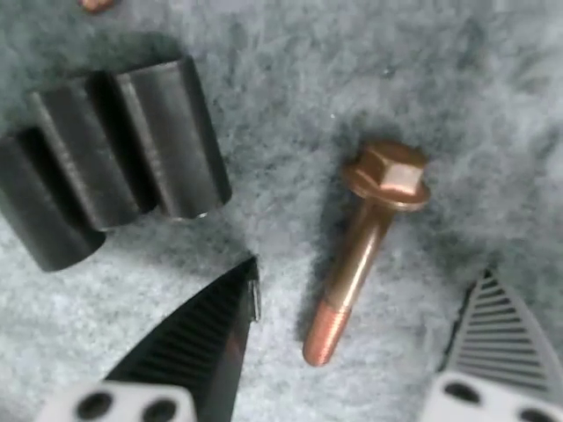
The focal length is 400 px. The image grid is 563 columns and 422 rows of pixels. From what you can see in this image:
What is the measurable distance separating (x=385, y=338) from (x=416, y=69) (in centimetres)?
8.3

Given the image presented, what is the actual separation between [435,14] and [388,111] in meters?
0.02

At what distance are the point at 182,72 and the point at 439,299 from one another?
95 millimetres

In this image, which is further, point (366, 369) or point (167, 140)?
point (366, 369)

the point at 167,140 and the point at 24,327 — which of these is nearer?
the point at 167,140

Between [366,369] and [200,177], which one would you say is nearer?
[200,177]

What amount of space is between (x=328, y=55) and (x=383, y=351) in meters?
0.09

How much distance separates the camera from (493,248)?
0.11 meters

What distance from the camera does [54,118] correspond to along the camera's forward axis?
0.280 ft

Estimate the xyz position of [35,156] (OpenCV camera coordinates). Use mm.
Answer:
(-58, -13, 95)

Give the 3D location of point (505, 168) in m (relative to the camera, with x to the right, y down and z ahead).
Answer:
(0.057, -0.011, 0.101)

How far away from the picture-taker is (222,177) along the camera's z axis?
0.10 meters

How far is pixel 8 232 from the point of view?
11.6 cm

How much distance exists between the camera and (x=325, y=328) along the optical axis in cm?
12.1

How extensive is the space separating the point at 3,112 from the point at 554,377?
13.7 cm

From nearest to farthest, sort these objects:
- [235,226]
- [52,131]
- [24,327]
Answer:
[52,131]
[235,226]
[24,327]

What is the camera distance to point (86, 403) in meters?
0.07

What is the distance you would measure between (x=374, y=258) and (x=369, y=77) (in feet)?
0.15

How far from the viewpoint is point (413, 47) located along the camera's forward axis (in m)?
0.09

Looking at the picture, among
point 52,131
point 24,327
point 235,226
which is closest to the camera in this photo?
point 52,131

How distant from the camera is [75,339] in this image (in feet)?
0.44

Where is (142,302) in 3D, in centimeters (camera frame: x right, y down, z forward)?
(-4.4, 2.9, 12.6)

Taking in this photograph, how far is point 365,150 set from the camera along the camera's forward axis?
0.318 feet
